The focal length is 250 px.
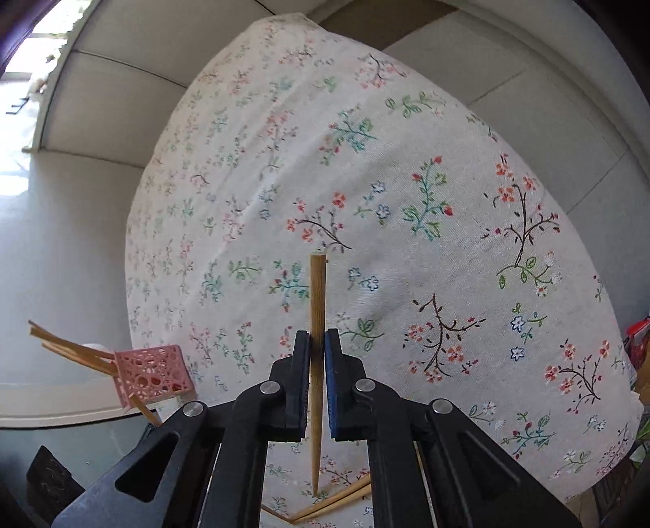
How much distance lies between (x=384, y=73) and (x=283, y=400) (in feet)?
0.752

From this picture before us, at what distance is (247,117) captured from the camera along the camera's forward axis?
9.60 inches

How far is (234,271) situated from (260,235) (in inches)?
1.87

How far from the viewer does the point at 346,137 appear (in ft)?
0.557

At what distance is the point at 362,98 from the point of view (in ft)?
0.532

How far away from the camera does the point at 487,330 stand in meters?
0.120

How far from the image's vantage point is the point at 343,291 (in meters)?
0.172

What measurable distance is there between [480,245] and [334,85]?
0.598 feet

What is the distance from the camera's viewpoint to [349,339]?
0.553 feet

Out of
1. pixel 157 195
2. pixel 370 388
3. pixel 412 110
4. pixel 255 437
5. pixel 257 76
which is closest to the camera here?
pixel 255 437

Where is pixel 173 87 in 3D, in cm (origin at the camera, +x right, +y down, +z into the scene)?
(-50.7, -65.7, 58.1)

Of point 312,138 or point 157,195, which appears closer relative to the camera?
point 312,138

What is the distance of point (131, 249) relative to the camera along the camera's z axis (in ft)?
1.505

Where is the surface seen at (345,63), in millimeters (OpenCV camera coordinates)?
(26, -198, 172)

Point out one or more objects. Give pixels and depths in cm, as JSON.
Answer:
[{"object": "round chopstick", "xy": [317, 293], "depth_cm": 11.1}]

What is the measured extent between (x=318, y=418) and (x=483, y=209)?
0.532 ft

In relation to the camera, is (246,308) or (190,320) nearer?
(246,308)

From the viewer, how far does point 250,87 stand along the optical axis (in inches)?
9.67
